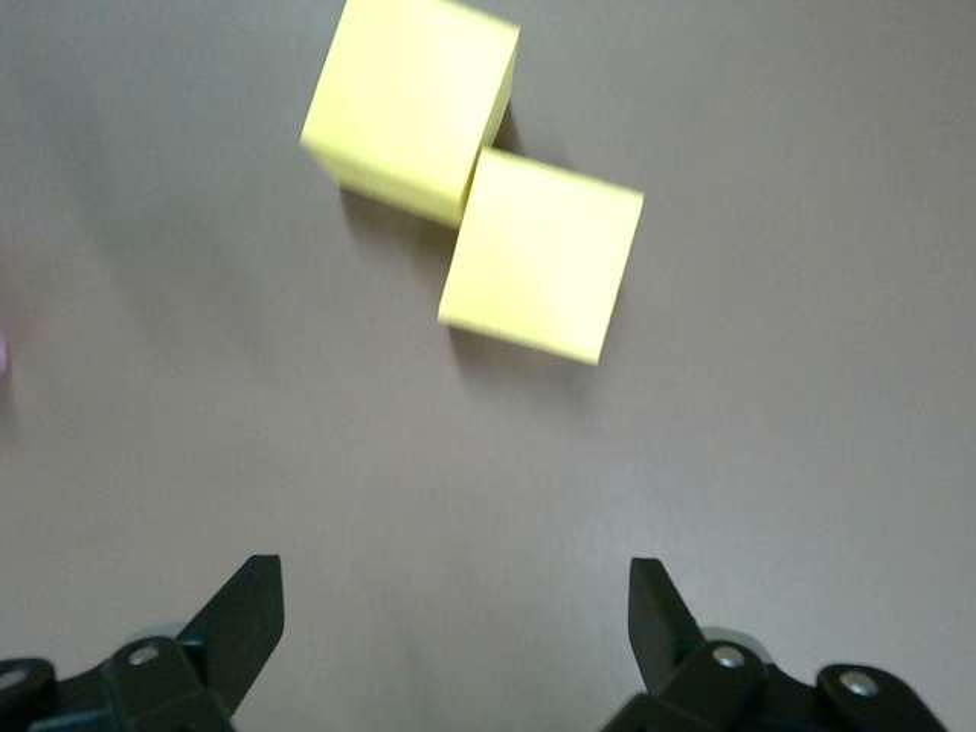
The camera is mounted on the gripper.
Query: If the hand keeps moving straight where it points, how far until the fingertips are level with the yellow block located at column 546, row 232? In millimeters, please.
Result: approximately 55 mm
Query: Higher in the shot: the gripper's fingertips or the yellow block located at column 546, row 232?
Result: the yellow block located at column 546, row 232
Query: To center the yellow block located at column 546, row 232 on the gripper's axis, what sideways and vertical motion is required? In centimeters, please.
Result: right 2.9 cm / up 10.7 cm
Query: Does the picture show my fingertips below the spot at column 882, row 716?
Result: no
